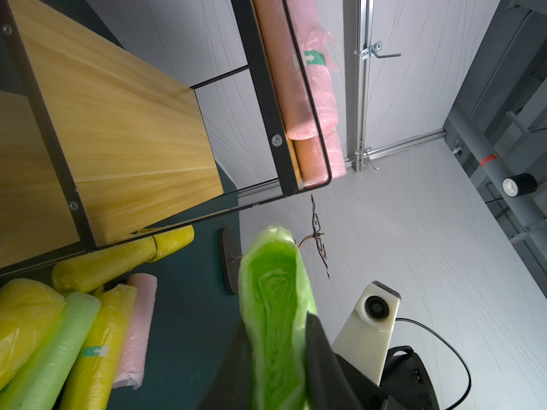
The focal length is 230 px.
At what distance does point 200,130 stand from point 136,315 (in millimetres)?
310

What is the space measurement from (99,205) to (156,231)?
50 millimetres

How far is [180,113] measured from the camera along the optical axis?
1.215 feet

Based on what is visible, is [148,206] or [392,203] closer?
[148,206]

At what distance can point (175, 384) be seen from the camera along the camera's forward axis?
0.464m

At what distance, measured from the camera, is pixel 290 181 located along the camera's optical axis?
0.516 feet

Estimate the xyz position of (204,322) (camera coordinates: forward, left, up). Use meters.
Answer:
(0.601, 0.176, -0.278)

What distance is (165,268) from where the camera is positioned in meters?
0.512

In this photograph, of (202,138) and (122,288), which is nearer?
(122,288)

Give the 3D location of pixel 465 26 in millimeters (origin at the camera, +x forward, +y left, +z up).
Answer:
(594, -524, 455)

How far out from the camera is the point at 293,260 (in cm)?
9.0

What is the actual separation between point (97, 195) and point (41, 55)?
0.109 metres

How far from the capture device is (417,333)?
2.345 ft

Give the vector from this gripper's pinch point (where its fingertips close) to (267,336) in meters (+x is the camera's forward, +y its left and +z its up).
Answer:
(-0.019, 0.005, 0.007)

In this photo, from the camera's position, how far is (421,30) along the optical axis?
0.591 metres

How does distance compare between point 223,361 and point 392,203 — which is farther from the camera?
point 392,203

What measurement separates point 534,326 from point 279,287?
962 mm

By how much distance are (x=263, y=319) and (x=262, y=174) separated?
1010 mm

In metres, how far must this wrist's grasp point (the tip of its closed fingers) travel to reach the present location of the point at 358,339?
0.169

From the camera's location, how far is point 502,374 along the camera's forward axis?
617 millimetres

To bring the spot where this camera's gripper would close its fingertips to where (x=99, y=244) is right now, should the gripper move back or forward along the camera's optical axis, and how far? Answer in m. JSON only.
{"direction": "forward", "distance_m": 0.098}

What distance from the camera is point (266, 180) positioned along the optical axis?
1114 mm

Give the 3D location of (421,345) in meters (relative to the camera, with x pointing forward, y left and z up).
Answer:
(0.700, -0.452, -0.401)

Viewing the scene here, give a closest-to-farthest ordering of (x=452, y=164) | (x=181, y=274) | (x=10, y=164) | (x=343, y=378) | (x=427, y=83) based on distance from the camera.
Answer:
(x=343, y=378) < (x=10, y=164) < (x=181, y=274) < (x=427, y=83) < (x=452, y=164)

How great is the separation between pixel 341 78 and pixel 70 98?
0.687 m

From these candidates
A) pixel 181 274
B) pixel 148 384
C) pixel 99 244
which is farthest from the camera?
pixel 181 274

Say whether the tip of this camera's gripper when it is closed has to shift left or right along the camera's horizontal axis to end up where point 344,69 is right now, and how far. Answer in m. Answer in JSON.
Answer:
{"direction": "right", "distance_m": 0.210}
